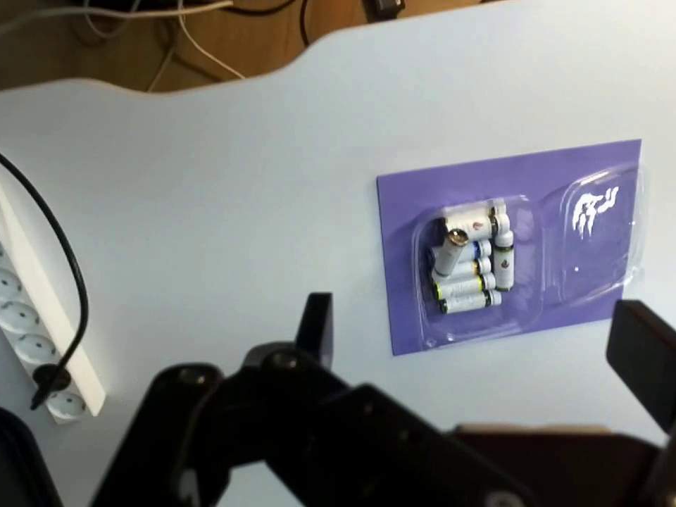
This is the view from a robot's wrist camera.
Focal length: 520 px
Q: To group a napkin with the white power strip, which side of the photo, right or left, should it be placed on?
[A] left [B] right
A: [A] left
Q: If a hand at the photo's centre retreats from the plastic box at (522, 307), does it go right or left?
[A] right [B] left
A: [B] left
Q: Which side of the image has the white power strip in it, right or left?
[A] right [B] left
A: [B] left
